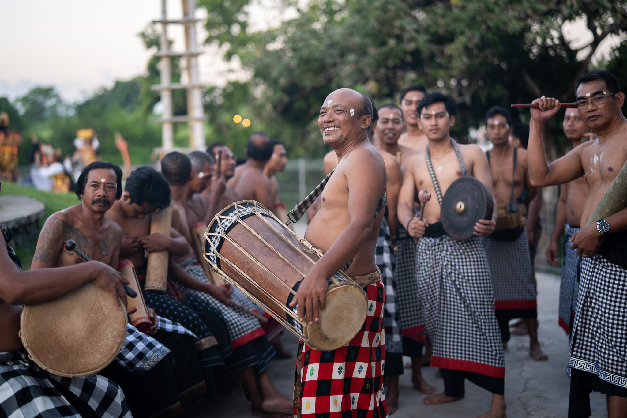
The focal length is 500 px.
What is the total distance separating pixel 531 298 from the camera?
5.11m

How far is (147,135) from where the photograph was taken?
146ft

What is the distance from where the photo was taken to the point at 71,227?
3.11 metres

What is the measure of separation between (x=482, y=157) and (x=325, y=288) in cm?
241

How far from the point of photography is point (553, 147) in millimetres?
10391

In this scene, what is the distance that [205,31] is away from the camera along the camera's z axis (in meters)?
24.0

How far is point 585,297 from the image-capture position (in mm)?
3301

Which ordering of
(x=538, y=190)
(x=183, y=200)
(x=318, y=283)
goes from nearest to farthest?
(x=318, y=283) → (x=183, y=200) → (x=538, y=190)

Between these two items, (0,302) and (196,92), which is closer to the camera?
(0,302)

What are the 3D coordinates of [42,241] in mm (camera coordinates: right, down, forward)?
(-1578, 189, 2906)

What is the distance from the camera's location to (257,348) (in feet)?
13.6

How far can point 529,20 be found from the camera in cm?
916

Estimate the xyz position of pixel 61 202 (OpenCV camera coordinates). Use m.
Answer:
(-4.70, -0.13, 9.34)

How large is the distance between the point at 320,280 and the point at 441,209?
195 cm

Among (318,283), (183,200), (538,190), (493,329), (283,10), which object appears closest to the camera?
(318,283)

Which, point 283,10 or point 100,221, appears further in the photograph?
point 283,10

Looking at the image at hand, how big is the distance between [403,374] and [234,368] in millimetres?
1762

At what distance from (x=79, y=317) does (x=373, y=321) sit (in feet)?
5.07

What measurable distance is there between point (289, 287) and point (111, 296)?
0.91 m

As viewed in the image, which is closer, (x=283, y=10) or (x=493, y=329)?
(x=493, y=329)

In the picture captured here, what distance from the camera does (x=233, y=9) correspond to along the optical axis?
76.1ft

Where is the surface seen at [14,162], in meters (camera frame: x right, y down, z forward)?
(-10.19, -1.58, 17.02)

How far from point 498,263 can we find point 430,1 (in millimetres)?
7705
